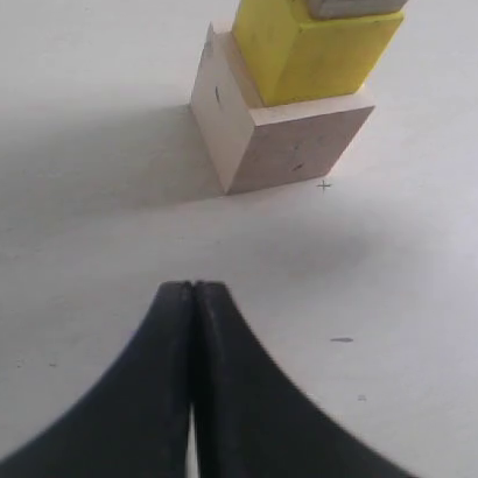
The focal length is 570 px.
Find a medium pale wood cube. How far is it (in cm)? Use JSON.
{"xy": [262, 146], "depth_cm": 33.6}
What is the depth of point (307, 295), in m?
0.350
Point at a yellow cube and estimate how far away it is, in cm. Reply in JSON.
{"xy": [302, 57], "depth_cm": 29.4}
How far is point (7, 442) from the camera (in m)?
0.279
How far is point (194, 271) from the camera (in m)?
0.345
